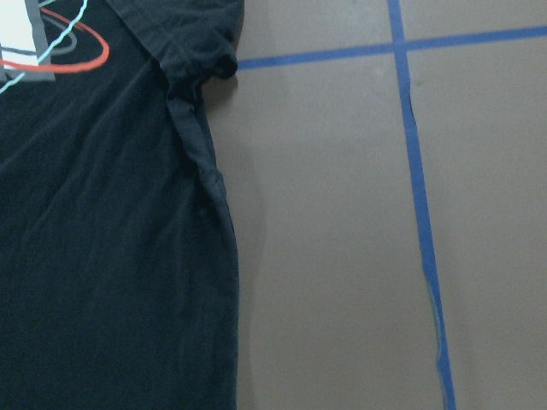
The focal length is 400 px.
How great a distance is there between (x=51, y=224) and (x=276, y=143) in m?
0.193

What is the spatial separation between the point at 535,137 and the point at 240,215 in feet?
0.769

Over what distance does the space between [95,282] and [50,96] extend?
17.1 cm

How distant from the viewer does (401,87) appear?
1.064ft

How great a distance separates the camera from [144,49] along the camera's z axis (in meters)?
0.350

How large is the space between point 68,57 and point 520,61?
1.272 feet

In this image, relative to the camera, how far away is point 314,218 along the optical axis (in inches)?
12.09

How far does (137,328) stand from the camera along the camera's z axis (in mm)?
297

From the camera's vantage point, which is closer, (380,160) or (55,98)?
(380,160)

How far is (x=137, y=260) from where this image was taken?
1.003 ft

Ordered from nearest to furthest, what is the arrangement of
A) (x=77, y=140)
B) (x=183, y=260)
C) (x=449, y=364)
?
(x=449, y=364)
(x=183, y=260)
(x=77, y=140)

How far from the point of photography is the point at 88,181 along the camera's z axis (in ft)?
1.049

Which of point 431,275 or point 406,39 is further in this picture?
point 406,39

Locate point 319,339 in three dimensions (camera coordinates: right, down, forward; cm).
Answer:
(3.2, 9.8, 28.5)

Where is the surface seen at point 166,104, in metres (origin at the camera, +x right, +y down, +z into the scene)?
(-0.094, -0.086, 0.342)

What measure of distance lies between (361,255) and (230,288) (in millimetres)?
102

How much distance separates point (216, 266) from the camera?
30.4 cm

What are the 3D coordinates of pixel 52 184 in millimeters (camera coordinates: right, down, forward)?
(-182, -16, 323)

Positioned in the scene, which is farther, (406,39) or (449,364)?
(406,39)

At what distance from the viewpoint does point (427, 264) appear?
28.8cm

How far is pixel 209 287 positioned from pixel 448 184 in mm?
198

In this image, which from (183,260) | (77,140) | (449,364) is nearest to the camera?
(449,364)

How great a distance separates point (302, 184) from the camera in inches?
12.40
